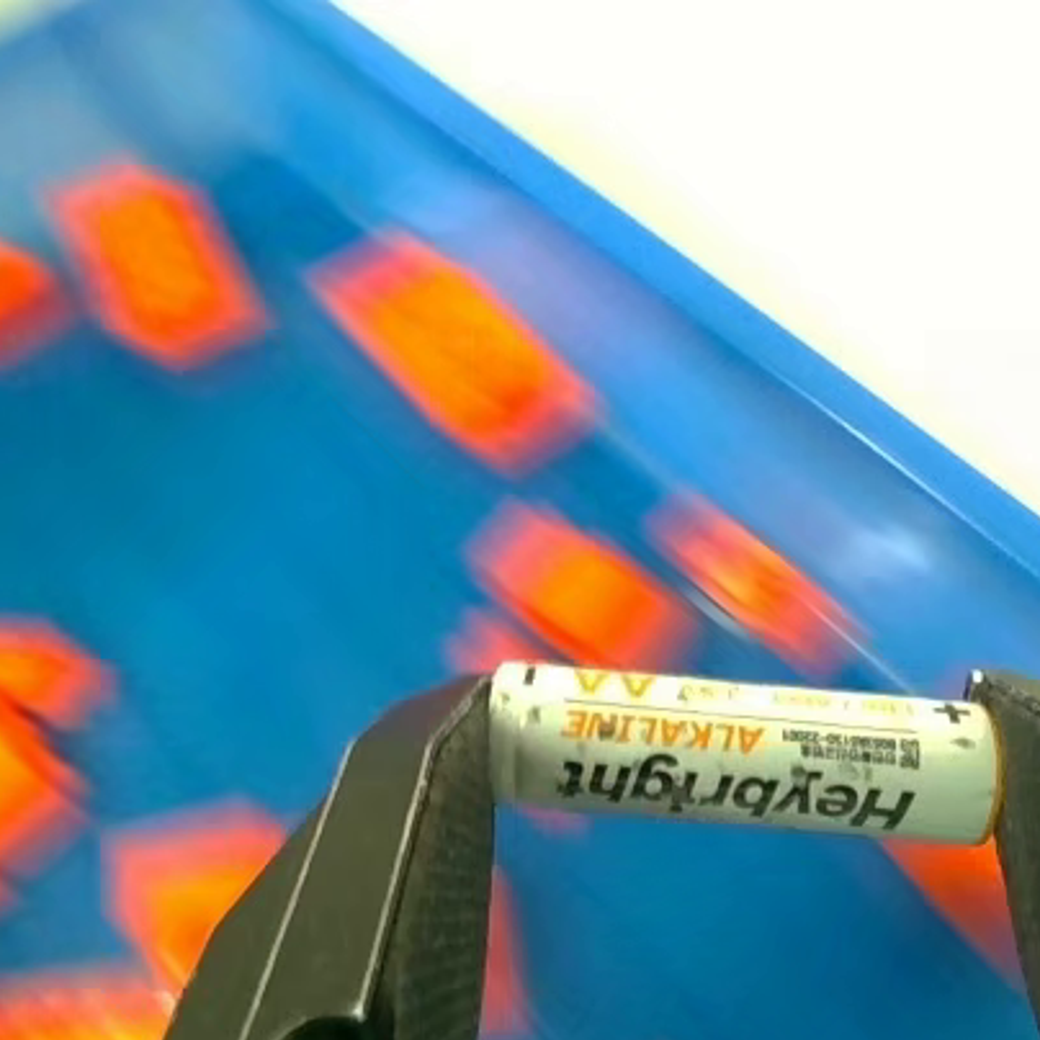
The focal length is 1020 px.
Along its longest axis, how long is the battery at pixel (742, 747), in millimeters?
roughly 47 millimeters
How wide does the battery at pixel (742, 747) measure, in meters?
roughly 0.013 meters
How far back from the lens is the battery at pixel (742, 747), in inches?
roughly 3.7 inches
